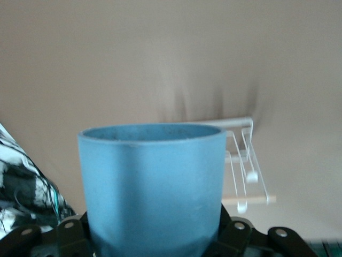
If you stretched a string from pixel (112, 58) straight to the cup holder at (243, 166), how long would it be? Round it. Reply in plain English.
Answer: Taking depth into account, pixel (112, 58) and the cup holder at (243, 166) are 45 centimeters apart.
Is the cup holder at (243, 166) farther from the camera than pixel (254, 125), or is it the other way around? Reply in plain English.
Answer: Of the cup holder at (243, 166) and pixel (254, 125), the one farther from the camera is the cup holder at (243, 166).
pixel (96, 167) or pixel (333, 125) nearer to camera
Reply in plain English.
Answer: Out of pixel (96, 167) and pixel (333, 125), closest to the camera is pixel (96, 167).
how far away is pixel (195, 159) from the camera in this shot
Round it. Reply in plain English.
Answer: The camera is separated from pixel (195, 159) by 9 centimeters.
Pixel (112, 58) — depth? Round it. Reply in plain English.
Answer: Along the camera's viewing axis, pixel (112, 58) is 41 centimeters out.
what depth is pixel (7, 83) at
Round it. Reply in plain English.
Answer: In this image, the depth of pixel (7, 83) is roughly 45 centimeters.
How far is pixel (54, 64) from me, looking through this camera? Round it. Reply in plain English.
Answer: As far as I can tell, pixel (54, 64) is 42 centimeters from the camera.
